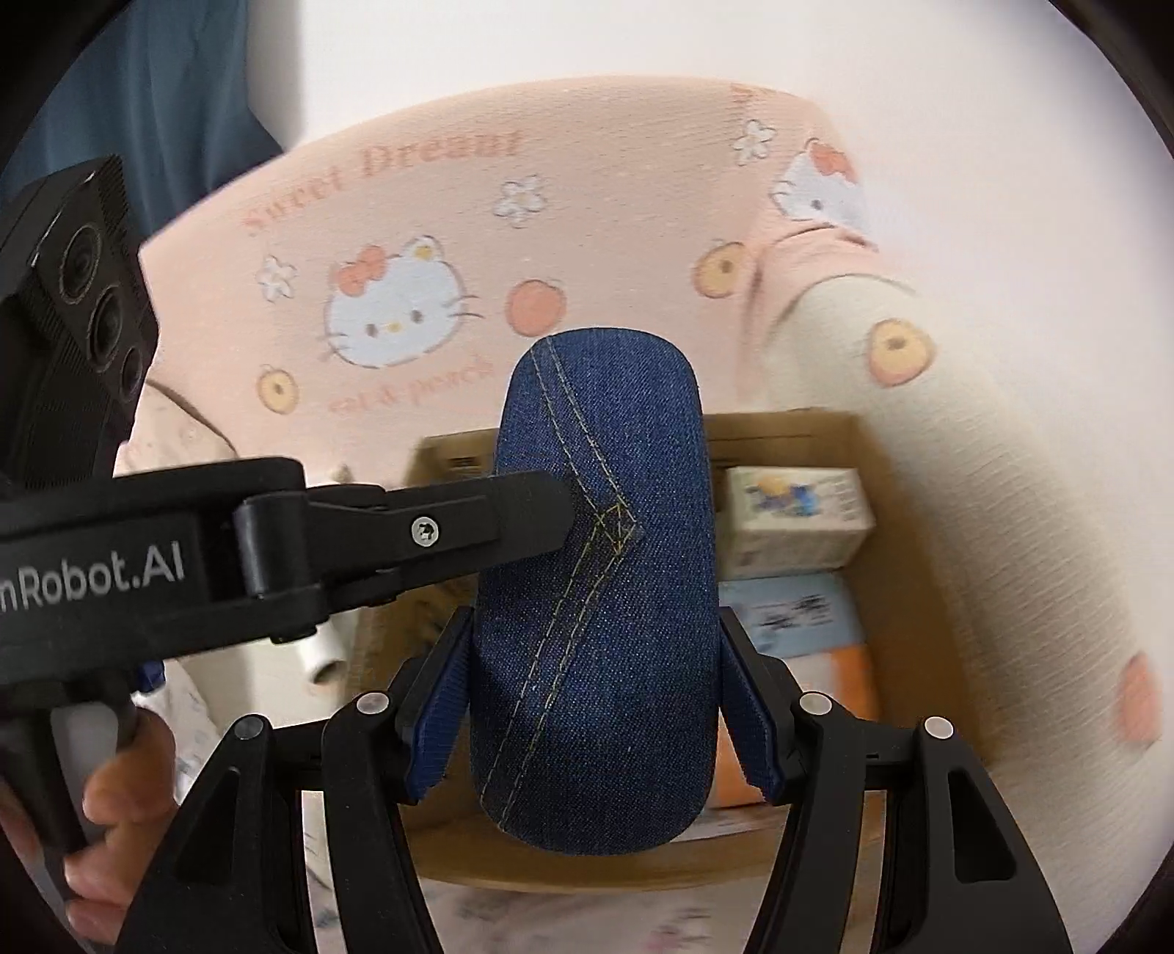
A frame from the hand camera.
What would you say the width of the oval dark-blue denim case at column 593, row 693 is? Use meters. 0.058 meters.
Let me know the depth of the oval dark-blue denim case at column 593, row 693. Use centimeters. 9.4 centimeters.
